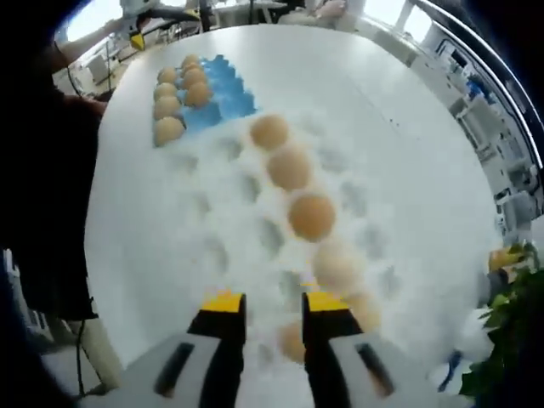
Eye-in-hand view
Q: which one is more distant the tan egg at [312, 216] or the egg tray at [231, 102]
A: The egg tray
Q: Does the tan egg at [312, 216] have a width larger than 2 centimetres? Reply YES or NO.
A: YES
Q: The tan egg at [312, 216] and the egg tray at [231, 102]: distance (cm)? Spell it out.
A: Nineteen centimetres
